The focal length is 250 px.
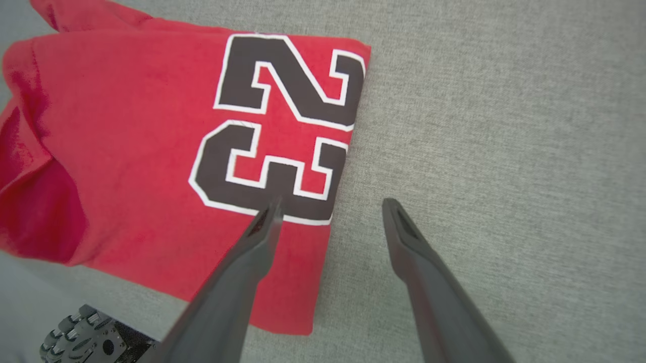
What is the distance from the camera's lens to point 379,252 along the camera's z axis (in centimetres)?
13.8

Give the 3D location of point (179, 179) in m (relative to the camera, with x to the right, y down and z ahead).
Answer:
(-0.072, -0.001, 0.126)

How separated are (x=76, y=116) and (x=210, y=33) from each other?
93mm

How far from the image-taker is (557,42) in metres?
0.13

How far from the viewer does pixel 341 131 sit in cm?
12.5

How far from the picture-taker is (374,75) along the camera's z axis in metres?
0.14

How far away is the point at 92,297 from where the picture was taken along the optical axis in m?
0.18

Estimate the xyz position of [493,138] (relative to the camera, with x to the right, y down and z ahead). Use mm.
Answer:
(91, -23, 130)

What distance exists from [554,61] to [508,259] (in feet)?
0.36

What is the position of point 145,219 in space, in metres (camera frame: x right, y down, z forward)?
(-0.094, 0.020, 0.130)

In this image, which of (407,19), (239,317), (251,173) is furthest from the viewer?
(407,19)

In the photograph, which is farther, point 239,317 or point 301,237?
point 301,237

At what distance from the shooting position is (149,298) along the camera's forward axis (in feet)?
0.57

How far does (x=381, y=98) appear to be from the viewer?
14.2 cm

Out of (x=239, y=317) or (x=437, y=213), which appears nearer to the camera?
(x=239, y=317)

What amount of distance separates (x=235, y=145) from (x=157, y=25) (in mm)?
103

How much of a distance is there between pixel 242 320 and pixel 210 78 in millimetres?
119

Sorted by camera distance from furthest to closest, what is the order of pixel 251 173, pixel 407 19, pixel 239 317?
1. pixel 407 19
2. pixel 251 173
3. pixel 239 317

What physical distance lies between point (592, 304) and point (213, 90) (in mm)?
223

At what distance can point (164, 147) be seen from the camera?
13.0cm

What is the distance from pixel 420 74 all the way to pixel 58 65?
218 millimetres

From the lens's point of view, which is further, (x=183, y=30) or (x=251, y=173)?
(x=183, y=30)

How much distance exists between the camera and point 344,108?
0.410 feet
